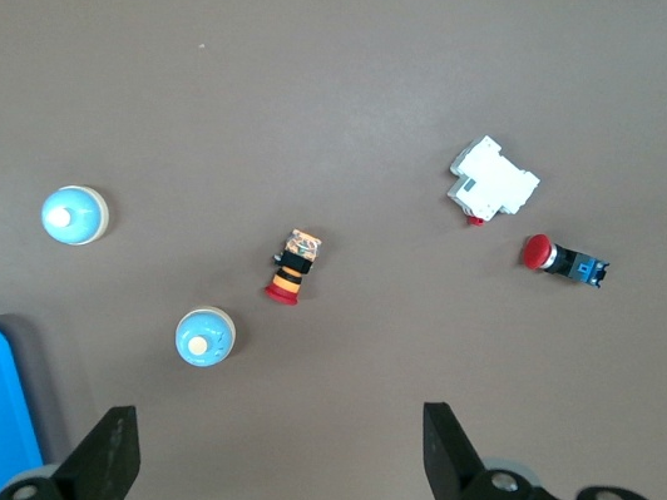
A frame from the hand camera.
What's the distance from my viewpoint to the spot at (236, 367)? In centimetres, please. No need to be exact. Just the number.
55

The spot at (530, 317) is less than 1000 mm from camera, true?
yes

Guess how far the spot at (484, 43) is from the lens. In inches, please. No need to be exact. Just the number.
20

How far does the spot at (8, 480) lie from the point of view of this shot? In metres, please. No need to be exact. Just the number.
0.55

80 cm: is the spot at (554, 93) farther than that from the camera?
no

